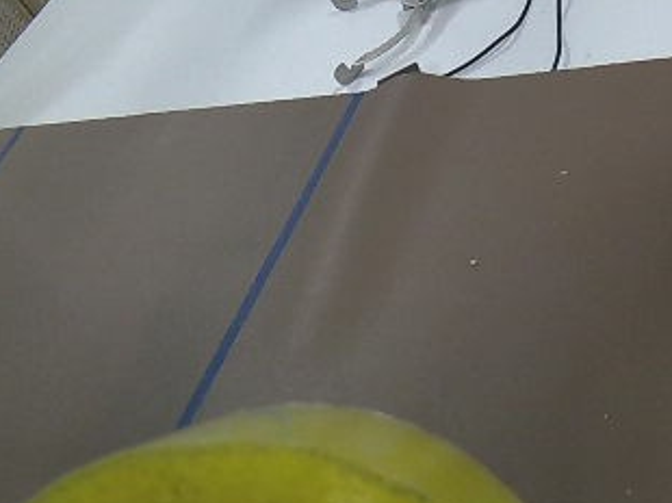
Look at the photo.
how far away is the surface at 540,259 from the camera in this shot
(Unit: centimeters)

56.5 centimetres.

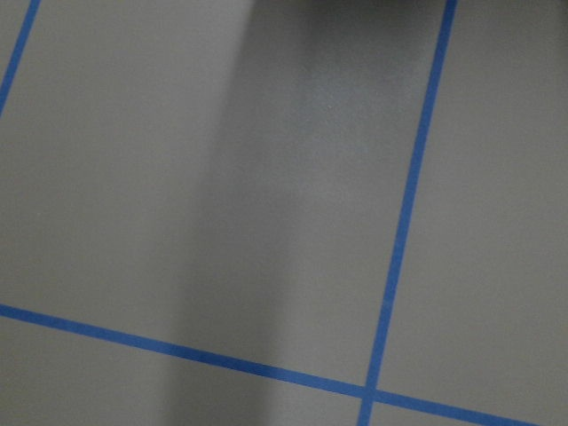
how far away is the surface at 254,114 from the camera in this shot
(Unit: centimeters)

38.2 centimetres.

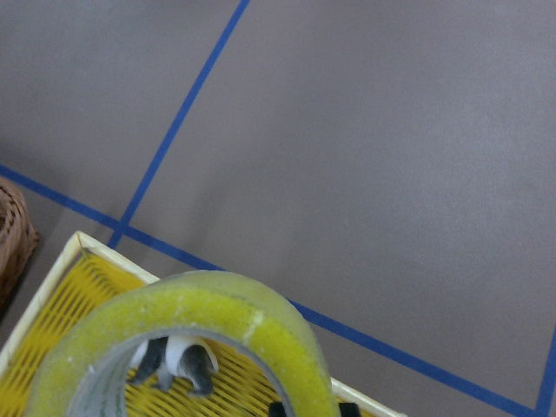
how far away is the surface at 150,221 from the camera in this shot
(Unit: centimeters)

39.6 centimetres.

